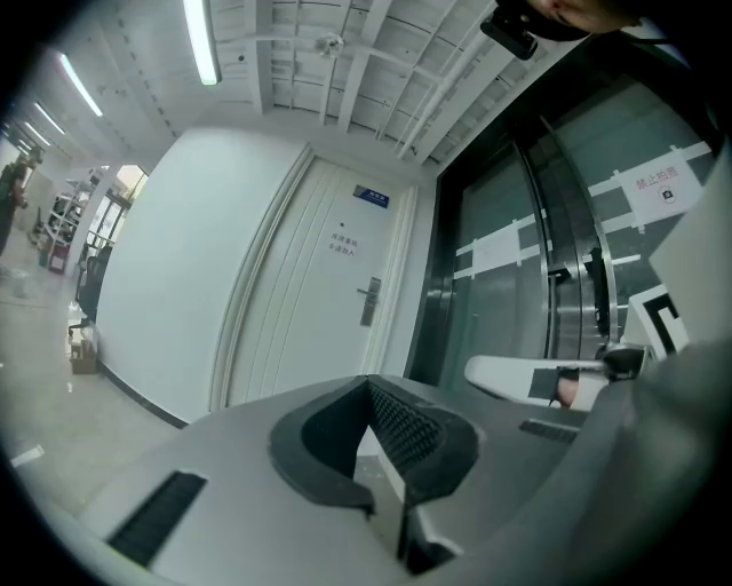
<question>What distance separates pixel (294, 343) from the camera?
1) 61 cm 2) 37 cm 3) 100 cm</question>
<answer>3</answer>
<question>How far from pixel (243, 252) is pixel (263, 148)?
1) 93 cm 2) 183 cm</question>
<answer>1</answer>
<question>I'm trying to tell which is farther from the camera, pixel (368, 412) or pixel (523, 231).
1) pixel (523, 231) 2) pixel (368, 412)</question>
<answer>1</answer>
